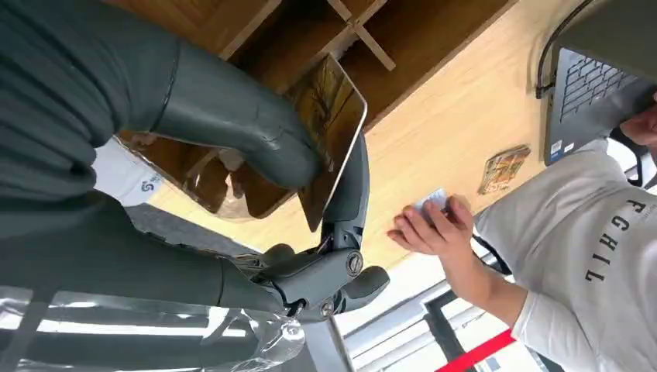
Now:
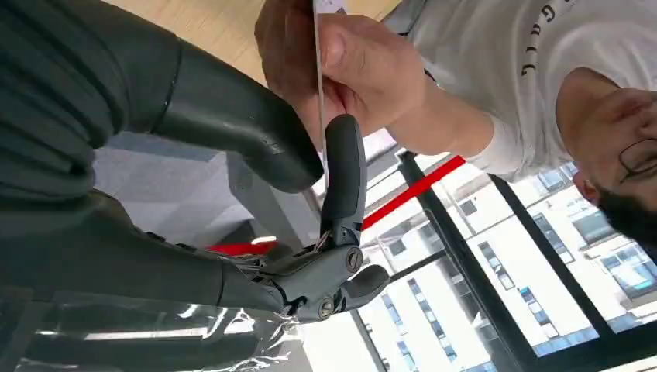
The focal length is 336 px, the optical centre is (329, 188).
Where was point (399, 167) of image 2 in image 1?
[425, 318]
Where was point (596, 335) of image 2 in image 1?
out of view
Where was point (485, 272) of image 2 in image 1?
out of view
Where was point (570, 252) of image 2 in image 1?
out of view
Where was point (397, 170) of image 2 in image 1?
[422, 320]
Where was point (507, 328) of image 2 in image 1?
out of view
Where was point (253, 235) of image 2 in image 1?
out of view
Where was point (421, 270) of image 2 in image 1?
out of view
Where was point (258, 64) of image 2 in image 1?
hidden
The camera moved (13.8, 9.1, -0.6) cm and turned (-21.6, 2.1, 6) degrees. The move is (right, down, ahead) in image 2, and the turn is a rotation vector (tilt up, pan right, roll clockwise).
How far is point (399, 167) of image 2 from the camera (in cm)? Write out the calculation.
In image 1: (425, 318)
Lens distortion: small
Corrected for the turn = (425, 318) rotated by (21.6, -2.1, -6) degrees = (412, 176)
Disparity in x = 412 - 399 = 13 px
Pixels from centre = 412 - 329 = 83 px
Depth = (focal length × move right - pixels from centre × move ahead) / disparity = (336 × 13.8 - 83 × (-0.6)) / 13 = (4636.8 - (-49.8)) / 13 = 4686.6 / 13 = 360.5 cm
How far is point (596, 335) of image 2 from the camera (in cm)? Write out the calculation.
In image 1: out of view, so can't triangulate
Depth by eye ≈ 266.1 cm
